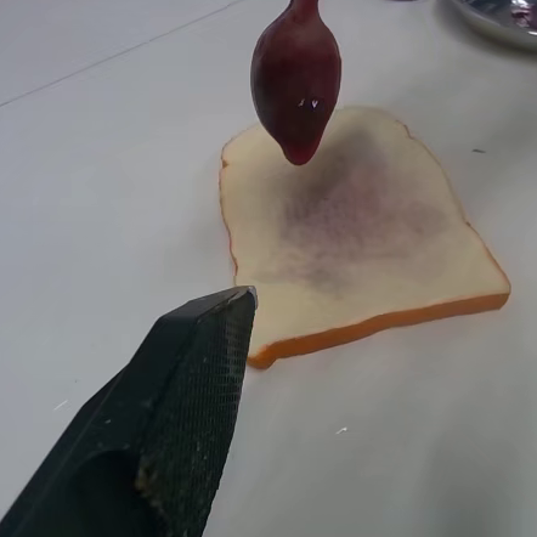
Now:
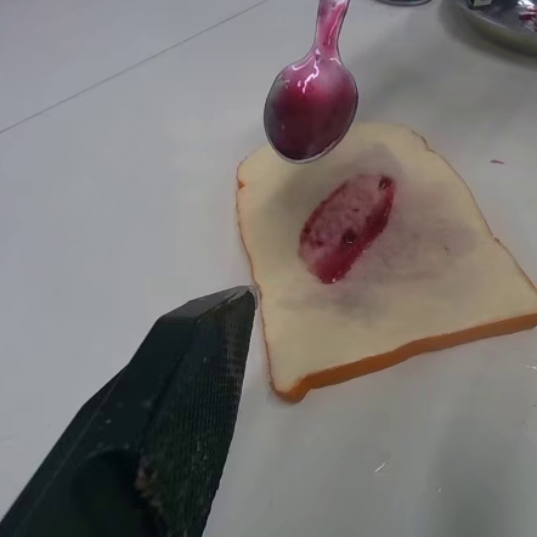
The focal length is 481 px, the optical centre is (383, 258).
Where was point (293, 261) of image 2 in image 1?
[270, 237]
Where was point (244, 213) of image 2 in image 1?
[227, 190]
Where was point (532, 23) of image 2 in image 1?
[525, 21]
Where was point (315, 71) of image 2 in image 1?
moved
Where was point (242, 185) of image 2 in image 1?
[226, 164]
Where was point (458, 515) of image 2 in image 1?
[412, 480]
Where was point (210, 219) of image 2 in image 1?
[194, 196]
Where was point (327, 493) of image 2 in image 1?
[287, 454]
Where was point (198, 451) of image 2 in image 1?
on the gripper
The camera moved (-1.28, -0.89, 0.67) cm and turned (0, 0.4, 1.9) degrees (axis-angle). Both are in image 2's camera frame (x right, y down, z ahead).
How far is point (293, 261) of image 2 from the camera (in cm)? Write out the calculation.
Same point in image 1: (270, 237)
Lens distortion: small
Without the rotation = (270, 237) rotated by (0, -0.4, -1.9) degrees = (266, 241)
Disparity in x = 266 - 293 = -27 px
Pixels from centre = 266 - 383 = -117 px
Depth = (focal length * move right - pixels from centre * move ahead) / disparity = (481 * (-1.28) - (-117) * 0.67) / (-27) = (-615.68 - (-78.39)) / (-27) = -537.29 / (-27) = 19.9 cm
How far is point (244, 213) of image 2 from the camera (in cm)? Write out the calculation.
Same point in image 1: (227, 190)
Lens distortion: small
Without the rotation = (227, 190) rotated by (0, -0.4, -1.9) degrees = (221, 195)
Disparity in x = 221 - 244 = -23 px
Pixels from centre = 221 - 383 = -162 px
Depth = (focal length * move right - pixels from centre * move ahead) / disparity = (481 * (-1.28) - (-162) * 0.67) / (-23) = (-615.68 - (-108.54)) / (-23) = -507.14 / (-23) = 22.0 cm
